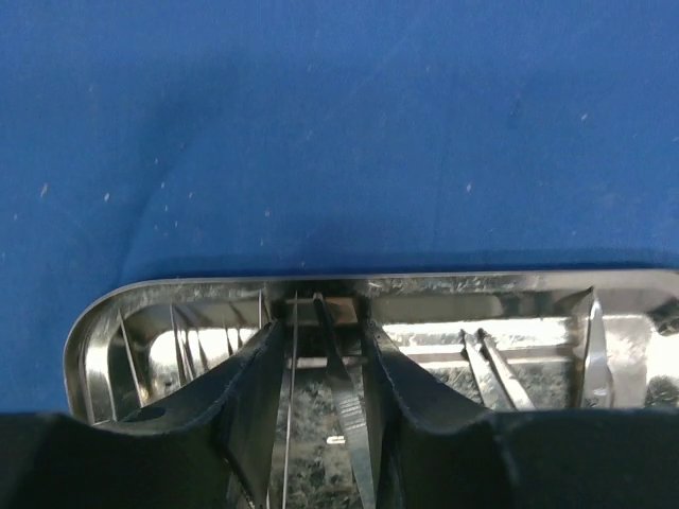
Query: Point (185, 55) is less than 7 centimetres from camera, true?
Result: no
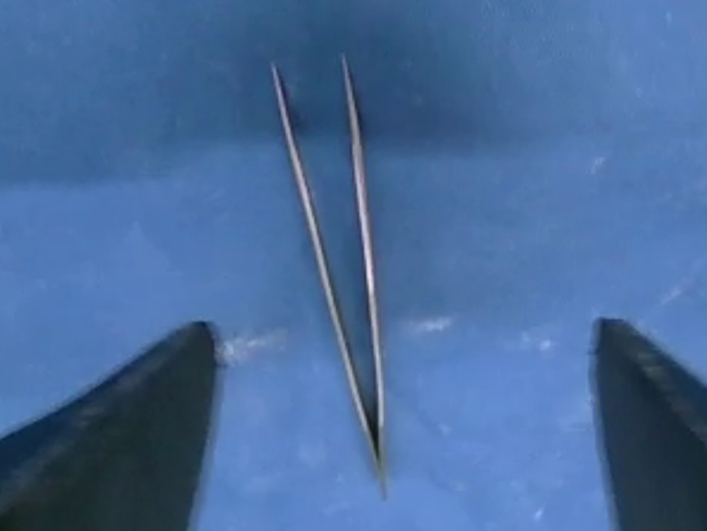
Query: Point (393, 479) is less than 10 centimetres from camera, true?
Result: no
